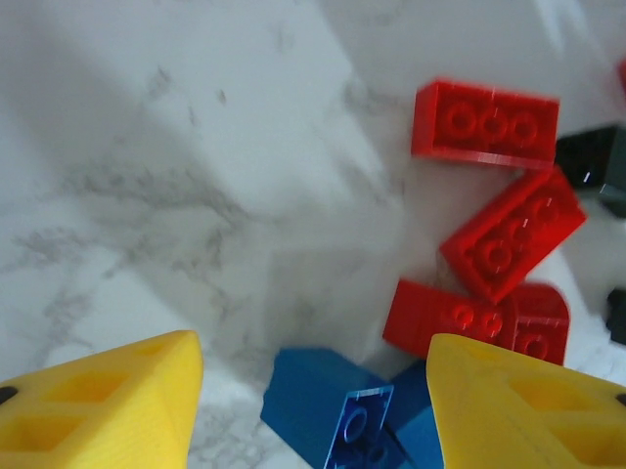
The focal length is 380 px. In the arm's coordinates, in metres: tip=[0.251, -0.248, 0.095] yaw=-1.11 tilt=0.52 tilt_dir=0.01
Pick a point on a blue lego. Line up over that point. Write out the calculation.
Blue lego: at (325, 405)
Spot straight below the gripper: (272, 287)
Offset right in the picture ≈ 0.014 m
Offset up in the picture ≈ -0.036 m
Picture right, in the arm's axes = (cos(yaw), sin(yaw)) = (cos(-1.11), sin(-1.11)) = (0.445, -0.896)
Picture up, in the arm's axes = (-sin(yaw), cos(yaw)) = (0.896, 0.445)
Move = offset right * picture right + offset up * picture up = 0.014 * (0.445, -0.896) + (-0.036) * (0.896, 0.445) = (-0.026, -0.029) m
Target = tip + move = (0.251, -0.248) + (-0.026, -0.029) = (0.225, -0.277) m
Distance to move = sqrt((-0.026)^2 + (-0.029)^2) = 0.039 m
Lined up already (within 0.02 m)? 0.039 >= 0.02, so no
